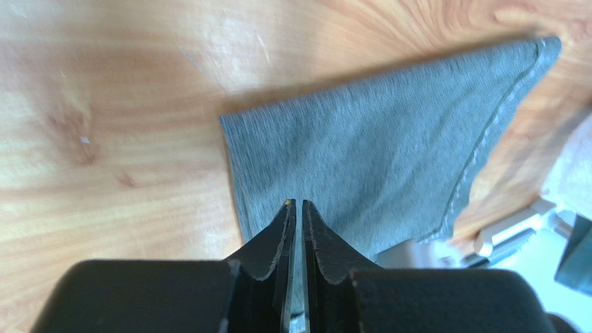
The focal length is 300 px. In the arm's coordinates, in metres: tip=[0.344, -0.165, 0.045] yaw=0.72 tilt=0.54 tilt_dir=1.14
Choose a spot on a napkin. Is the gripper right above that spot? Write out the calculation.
Napkin: at (389, 153)
Where the gripper would land: (269, 168)
Gap right in the picture ≈ 0.094 m
Gap up in the picture ≈ -0.020 m (as if seen from straight overhead; perspective puts the point's pixel above the landing spot)
Picture right, in the arm's axes = (cos(yaw), sin(yaw)) = (cos(0.72), sin(0.72)) = (0.752, 0.659)
Picture up, in the arm's axes = (-sin(yaw), cos(yaw)) = (-0.659, 0.752)
Move = gap right × picture right + gap up × picture up = 0.094 × (0.752, 0.659) + (-0.020) × (-0.659, 0.752) = (0.084, 0.047) m
New position = tip + move = (0.344, -0.165) + (0.084, 0.047) = (0.428, -0.118) m
Length of the move = √(0.084² + 0.047²) = 0.096 m
Lined up (within 0.02 m)? 0.096 ≥ 0.02, so no
